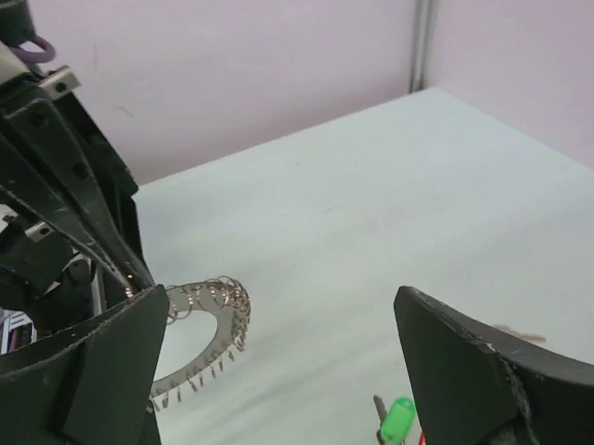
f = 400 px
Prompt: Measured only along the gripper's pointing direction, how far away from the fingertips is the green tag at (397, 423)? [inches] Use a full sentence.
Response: The forward offset of the green tag at (397, 423) from the gripper's fingertips along the gripper's axis is 1.2 in.

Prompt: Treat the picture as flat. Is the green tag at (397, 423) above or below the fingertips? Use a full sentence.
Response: In the picture, the green tag at (397, 423) is below the fingertips.

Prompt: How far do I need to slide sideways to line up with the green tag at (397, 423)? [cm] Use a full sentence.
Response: The off-center distance of the green tag at (397, 423) from the gripper centerline is 10.9 cm to the right.

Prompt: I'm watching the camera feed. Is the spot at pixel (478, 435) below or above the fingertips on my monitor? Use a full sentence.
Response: In the shot, the spot at pixel (478, 435) is below the fingertips.

